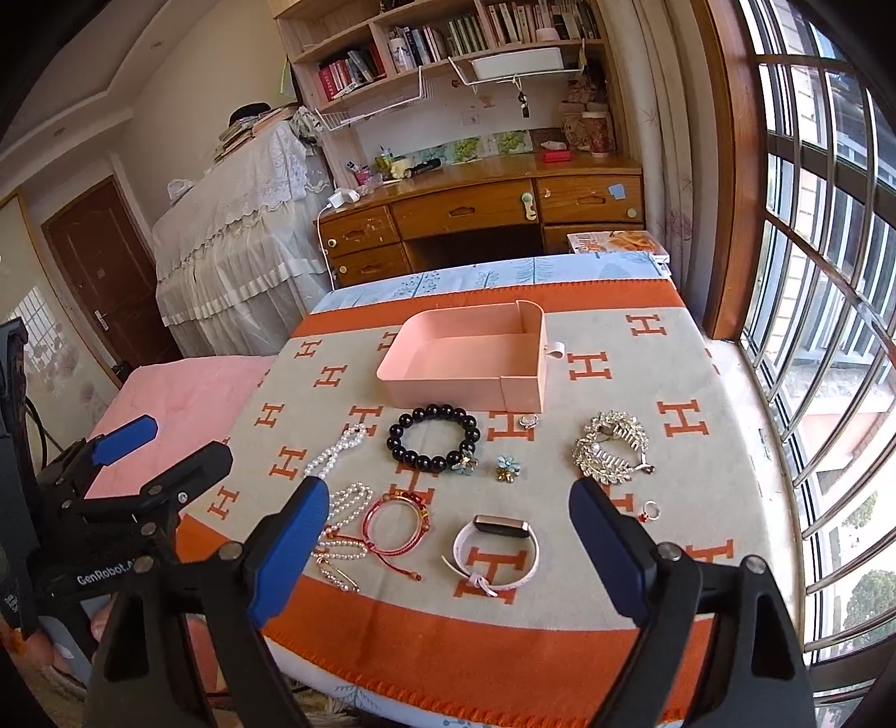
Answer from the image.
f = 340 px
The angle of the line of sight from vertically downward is 51 degrees.
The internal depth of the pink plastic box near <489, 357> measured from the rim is 0.045 metres.
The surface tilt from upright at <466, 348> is 89 degrees.
